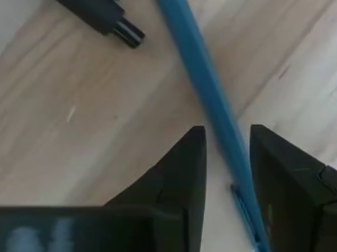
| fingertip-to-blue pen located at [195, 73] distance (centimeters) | 2 |
